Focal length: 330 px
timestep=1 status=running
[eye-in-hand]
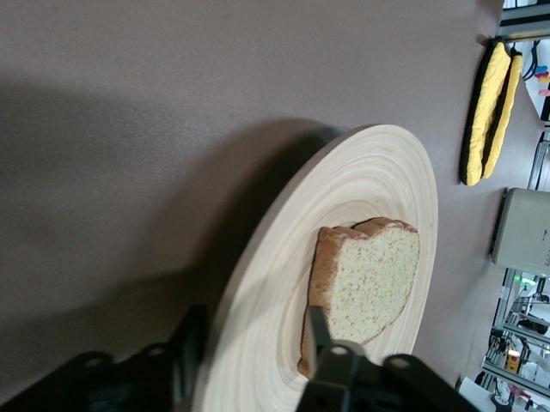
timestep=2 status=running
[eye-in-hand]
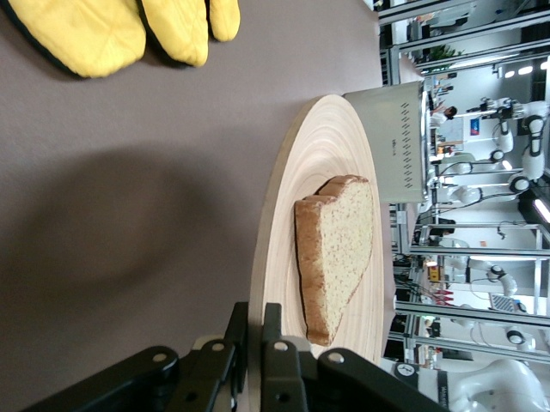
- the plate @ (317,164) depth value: 9 inches
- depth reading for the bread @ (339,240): 9 inches
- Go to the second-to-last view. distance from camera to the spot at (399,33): 12 inches
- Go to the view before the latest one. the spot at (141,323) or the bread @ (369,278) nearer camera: the spot at (141,323)
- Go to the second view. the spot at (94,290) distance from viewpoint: 9 inches
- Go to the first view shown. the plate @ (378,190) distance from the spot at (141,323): 8 inches
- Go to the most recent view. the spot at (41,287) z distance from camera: 7 inches
